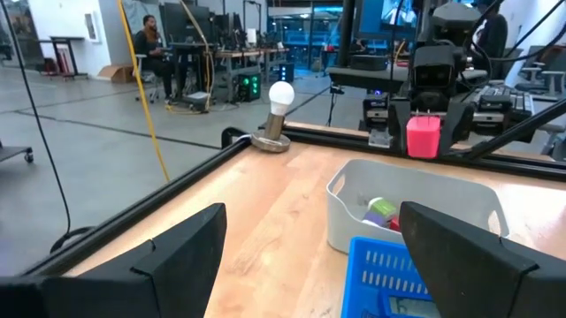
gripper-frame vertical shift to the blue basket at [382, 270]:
Down by 15.6 centimeters
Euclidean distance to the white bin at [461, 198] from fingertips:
36.6 centimeters
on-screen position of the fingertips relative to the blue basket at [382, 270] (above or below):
Above
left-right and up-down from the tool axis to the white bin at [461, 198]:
Right by 23.1 centimeters, then down by 12.5 centimeters
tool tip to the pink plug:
28.5 centimeters
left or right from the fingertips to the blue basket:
Right
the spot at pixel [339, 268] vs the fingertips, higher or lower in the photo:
Lower
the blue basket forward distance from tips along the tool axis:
14.9 centimeters
